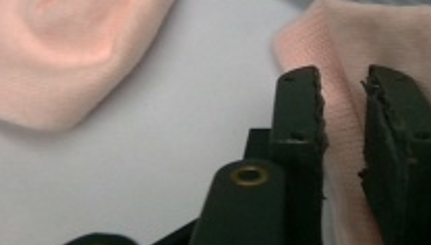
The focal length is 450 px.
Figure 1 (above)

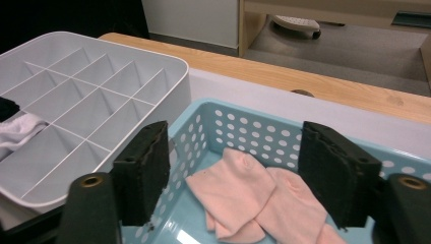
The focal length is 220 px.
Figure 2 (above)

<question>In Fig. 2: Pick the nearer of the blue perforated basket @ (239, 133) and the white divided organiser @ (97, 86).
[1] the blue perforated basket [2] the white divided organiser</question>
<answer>1</answer>
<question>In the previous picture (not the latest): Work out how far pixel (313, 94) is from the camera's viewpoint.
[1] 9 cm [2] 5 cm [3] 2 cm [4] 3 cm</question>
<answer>1</answer>
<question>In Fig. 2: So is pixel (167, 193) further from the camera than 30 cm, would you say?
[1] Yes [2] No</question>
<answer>2</answer>
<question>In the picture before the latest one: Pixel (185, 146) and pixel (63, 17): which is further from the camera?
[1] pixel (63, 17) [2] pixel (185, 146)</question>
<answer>1</answer>
